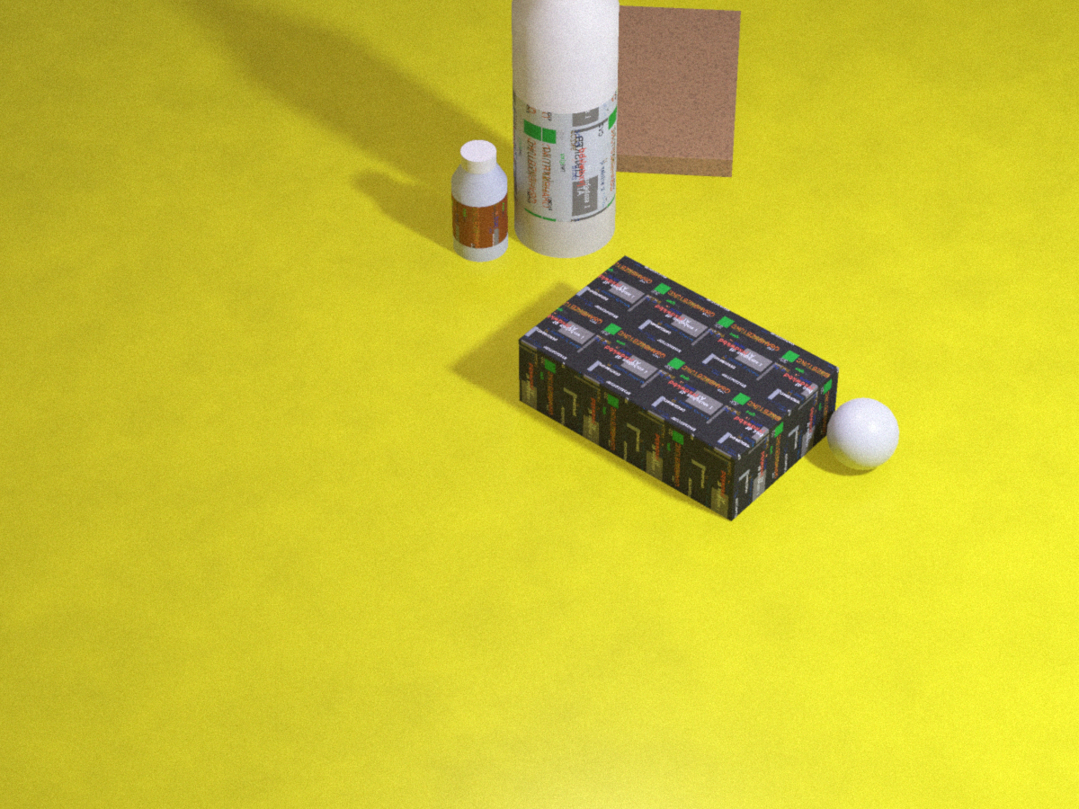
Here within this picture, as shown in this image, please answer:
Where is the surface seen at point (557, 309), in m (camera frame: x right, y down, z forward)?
(0.014, -0.077, 2.280)

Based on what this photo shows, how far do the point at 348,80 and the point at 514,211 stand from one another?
0.271 m

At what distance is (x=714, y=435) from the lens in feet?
7.123

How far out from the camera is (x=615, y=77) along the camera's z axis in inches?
92.15

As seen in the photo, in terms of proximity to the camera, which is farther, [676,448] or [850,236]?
[850,236]

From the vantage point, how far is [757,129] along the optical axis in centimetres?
256.5

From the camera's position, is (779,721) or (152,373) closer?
(779,721)

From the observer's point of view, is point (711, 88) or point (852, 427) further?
point (711, 88)

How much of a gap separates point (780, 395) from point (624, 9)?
60.2 cm

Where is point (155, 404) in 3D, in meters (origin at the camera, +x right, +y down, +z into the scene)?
(-0.313, 0.000, 2.301)

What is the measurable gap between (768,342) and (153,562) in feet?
1.688

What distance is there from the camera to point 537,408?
2.290 m

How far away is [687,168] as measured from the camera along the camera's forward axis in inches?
98.87

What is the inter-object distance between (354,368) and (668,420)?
0.295 m

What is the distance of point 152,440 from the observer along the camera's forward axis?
2.269m

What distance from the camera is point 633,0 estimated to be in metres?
2.716

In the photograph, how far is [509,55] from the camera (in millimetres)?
2651

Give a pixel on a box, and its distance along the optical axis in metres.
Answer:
[677, 386], 2.212 metres
